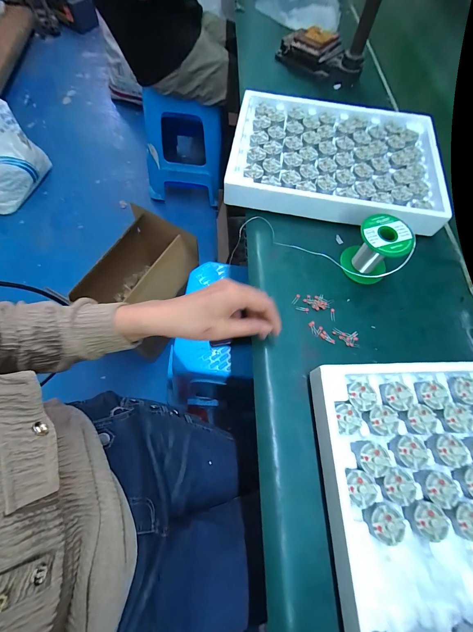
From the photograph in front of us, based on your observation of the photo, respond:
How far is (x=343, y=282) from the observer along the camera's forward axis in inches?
15.97

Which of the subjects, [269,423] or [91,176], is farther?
[91,176]

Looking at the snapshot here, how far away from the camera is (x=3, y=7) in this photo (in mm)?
1546

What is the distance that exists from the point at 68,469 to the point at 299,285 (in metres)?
0.365

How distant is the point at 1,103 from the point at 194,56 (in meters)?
0.901

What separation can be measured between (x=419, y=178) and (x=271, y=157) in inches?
9.65

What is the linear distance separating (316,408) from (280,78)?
2.512 feet

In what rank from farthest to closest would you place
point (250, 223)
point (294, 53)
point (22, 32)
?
point (22, 32)
point (294, 53)
point (250, 223)

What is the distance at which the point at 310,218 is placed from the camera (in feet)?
1.444

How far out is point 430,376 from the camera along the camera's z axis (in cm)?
32.3

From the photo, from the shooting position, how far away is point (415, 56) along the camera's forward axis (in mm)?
1284

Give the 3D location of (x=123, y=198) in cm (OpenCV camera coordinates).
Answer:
(-60.5, -62.9, 144.8)

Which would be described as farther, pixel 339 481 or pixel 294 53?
pixel 294 53

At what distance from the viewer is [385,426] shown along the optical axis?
289mm

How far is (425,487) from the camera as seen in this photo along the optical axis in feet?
0.888

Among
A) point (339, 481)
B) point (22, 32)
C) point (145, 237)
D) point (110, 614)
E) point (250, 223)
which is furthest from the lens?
point (22, 32)

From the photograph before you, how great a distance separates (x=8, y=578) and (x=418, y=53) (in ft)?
6.702

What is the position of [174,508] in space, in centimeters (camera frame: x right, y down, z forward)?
(-9.6, 29.7, 41.9)

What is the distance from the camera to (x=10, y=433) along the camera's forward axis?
0.201 metres

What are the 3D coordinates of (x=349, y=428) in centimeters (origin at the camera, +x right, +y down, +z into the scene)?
(11.9, 11.9, 28.7)

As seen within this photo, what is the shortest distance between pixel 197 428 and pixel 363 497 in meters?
0.302

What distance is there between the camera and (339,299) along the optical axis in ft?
1.290

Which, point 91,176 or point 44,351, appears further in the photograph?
point 91,176
